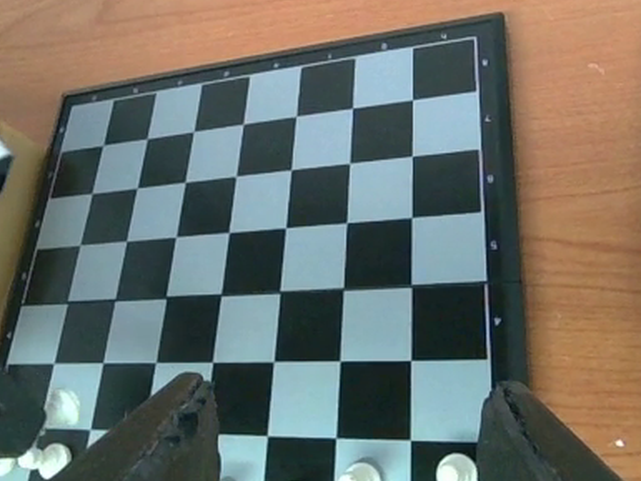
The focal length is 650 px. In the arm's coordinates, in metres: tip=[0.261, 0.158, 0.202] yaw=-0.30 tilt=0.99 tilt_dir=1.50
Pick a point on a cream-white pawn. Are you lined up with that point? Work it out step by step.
Cream-white pawn: pixel (455, 475)
Spot straight below the gripper: (521, 472)
Error right in the image ≈ -0.022 m
Error up in the image ≈ -0.001 m
Image right, in the arm's axes = (cos(yaw), sin(yaw)) = (cos(-0.30), sin(-0.30)) = (0.955, -0.296)
Image up, in the arm's axes = (-sin(yaw), cos(yaw)) = (0.296, 0.955)
Move = error right · image right + error up · image up = -0.022 · (0.955, -0.296) + (-0.001) · (0.296, 0.955) = (-0.021, 0.006) m
Target = tip + move = (0.261, 0.158) + (-0.021, 0.006) = (0.240, 0.164) m
Length of the move = √((-0.021)² + 0.006²) = 0.022 m
Lined up (within 0.02 m)? 0.022 ≥ 0.02, so no
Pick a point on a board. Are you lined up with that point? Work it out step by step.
Board: pixel (285, 225)
Spot straight below the gripper: (521, 472)
Error right in the image ≈ -0.099 m
Error up in the image ≈ 0.114 m
Image right, in the arm's axes = (cos(yaw), sin(yaw)) = (cos(-0.30), sin(-0.30)) = (0.955, -0.296)
Image up, in the arm's axes = (-sin(yaw), cos(yaw)) = (0.296, 0.955)
Move = error right · image right + error up · image up = -0.099 · (0.955, -0.296) + 0.114 · (0.296, 0.955) = (-0.061, 0.138) m
Target = tip + move = (0.261, 0.158) + (-0.061, 0.138) = (0.200, 0.296) m
Length of the move = √((-0.061)² + 0.138²) = 0.151 m
Lined up (within 0.02 m)? 0.151 ≥ 0.02, so no
